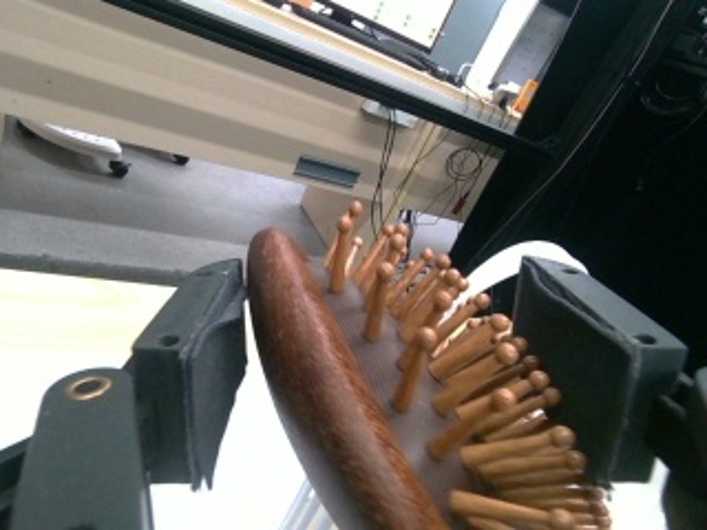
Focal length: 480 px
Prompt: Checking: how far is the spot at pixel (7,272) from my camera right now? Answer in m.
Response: 0.284 m

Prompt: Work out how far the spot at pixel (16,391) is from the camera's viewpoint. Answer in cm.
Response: 20.7 cm

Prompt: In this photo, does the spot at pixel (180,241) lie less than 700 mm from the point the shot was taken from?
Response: No

